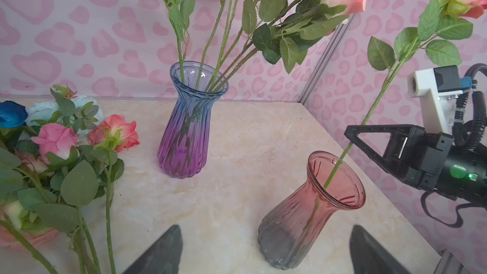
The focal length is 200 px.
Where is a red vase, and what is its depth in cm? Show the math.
Pixel: (290, 228)
Endpoints: (260, 250), (350, 167)
Apparent span = sqrt((350 - 260)^2 + (250 - 167)^2) = 122 px
Actual span: about 22.7 cm
Distance = focal length * actual span / apparent span = 200 * 22.7 / 122 = 37.2 cm
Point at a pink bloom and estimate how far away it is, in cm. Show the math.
Pixel: (57, 138)
Endpoints: (47, 124), (65, 159)
Apparent span = sqrt((65 - 47)^2 + (159 - 124)^2) = 39 px
Actual span: about 5.7 cm
Distance = focal length * actual span / apparent span = 200 * 5.7 / 39 = 29.2 cm
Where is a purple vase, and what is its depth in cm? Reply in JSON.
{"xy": [183, 147], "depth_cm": 39.7}
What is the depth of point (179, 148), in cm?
39.5
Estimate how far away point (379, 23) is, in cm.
74.6
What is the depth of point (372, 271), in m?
0.075
